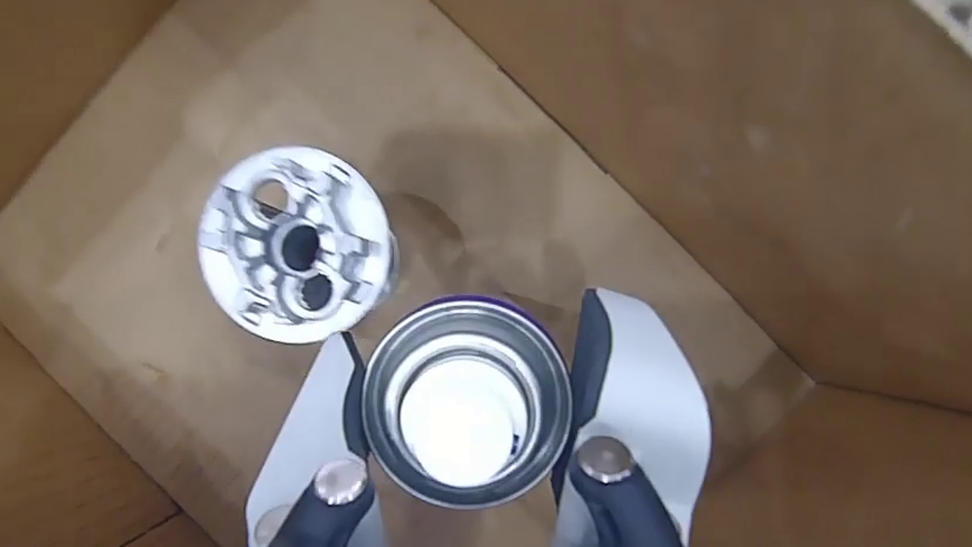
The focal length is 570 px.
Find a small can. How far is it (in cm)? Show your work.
Location: (467, 404)
Opposite edges: (362, 402), (570, 402)
Apparent span = 570 − 362 = 208 px
Actual span ≈ 3.8 cm
Distance = focal length × actual span / apparent span = 570 × 3.8 / 208 = 10.4 cm
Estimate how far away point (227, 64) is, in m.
0.23
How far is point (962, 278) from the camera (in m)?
0.11
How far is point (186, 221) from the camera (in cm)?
23.5
